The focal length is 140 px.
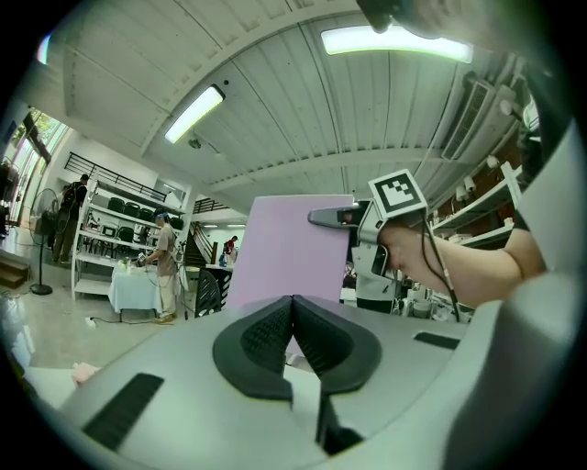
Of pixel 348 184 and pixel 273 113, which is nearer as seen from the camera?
pixel 273 113

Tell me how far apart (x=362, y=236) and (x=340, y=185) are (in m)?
3.24

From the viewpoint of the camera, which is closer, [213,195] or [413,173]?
[413,173]

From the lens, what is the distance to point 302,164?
2.32 metres

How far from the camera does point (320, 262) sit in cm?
23.8

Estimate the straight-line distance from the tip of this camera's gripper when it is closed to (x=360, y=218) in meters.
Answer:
0.15

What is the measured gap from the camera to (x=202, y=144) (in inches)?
77.39

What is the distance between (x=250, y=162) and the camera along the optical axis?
2.52 meters

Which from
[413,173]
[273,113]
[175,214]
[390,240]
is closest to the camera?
[390,240]

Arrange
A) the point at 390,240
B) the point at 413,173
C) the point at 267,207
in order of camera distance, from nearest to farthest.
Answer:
1. the point at 390,240
2. the point at 267,207
3. the point at 413,173

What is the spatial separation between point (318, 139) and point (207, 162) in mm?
2232

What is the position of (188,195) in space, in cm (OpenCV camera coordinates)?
(-248.4, -81.5, 285.8)

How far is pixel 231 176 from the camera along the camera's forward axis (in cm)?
300.6

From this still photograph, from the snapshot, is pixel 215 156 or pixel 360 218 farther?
pixel 215 156

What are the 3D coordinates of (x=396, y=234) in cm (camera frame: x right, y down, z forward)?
(15.0, 0.7, 16.8)

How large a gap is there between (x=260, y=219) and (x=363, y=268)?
0.23 meters

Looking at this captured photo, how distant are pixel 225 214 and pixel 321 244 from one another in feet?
17.68

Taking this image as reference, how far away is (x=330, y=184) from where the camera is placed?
3.07 metres

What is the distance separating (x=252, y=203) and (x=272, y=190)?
1198 millimetres

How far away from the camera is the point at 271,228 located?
0.30 m

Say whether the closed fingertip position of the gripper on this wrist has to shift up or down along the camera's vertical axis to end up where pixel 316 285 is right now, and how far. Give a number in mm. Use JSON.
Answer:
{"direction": "down", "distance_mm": 43}

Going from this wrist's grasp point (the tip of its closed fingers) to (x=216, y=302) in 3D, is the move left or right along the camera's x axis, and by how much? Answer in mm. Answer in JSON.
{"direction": "left", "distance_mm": 186}

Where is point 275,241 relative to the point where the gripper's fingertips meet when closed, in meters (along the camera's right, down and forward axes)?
(-0.040, -0.028, 0.175)

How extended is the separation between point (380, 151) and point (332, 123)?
0.90 metres

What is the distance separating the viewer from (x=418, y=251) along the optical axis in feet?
0.50

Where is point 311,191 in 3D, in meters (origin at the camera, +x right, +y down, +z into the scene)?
(0.523, -0.982, 3.454)

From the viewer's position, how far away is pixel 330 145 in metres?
1.95
